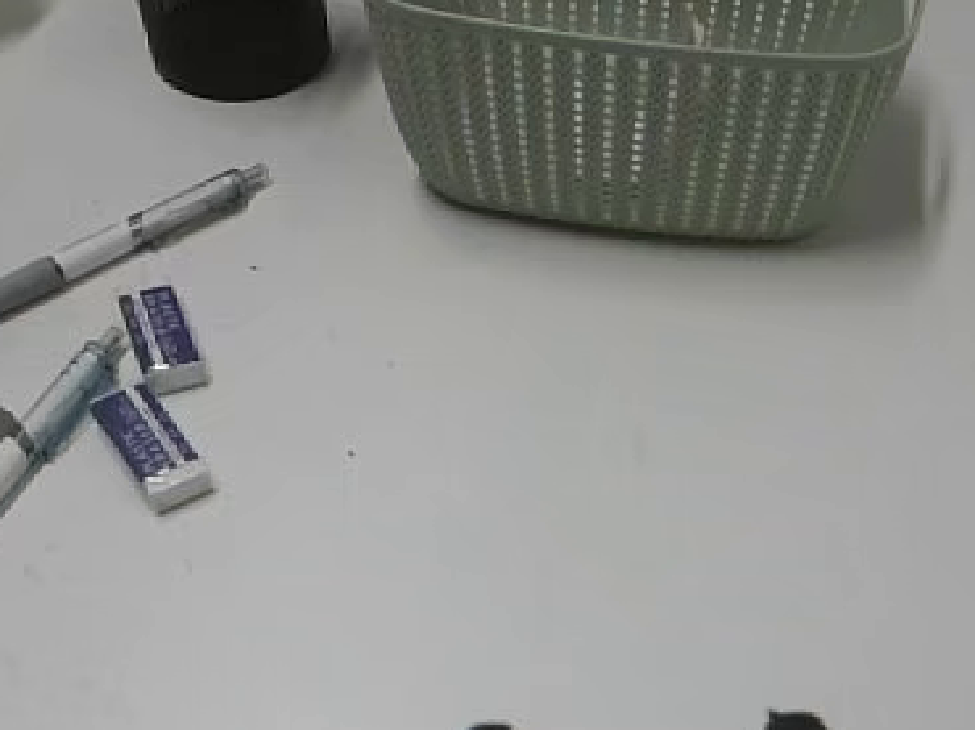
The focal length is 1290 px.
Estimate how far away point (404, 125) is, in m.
0.50
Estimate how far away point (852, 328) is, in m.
0.50
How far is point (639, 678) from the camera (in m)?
0.39
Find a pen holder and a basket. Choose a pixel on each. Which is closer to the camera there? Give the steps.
Pen holder: pixel (230, 32), depth ≈ 54.2 cm
Basket: pixel (670, 101), depth ≈ 46.2 cm
Depths: 46.2 < 54.2
Closer to the camera: basket
